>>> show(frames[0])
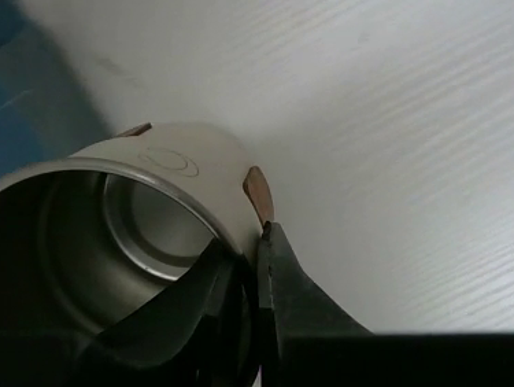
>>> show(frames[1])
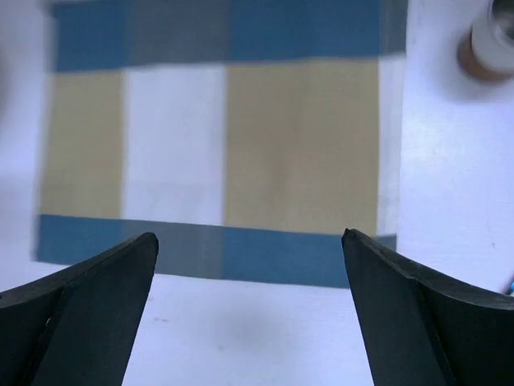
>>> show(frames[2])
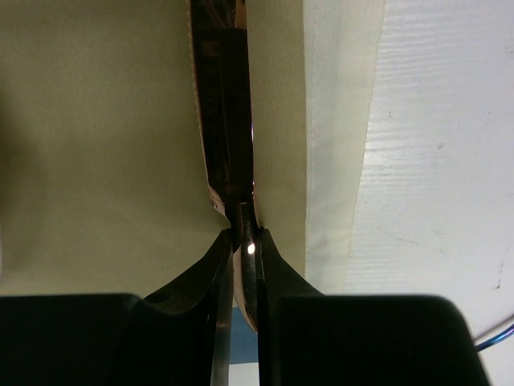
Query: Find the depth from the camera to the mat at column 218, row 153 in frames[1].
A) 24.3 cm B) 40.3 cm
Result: B
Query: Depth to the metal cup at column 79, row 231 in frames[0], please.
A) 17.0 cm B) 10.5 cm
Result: A
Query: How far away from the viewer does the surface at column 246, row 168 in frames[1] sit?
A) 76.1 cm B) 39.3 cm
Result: B
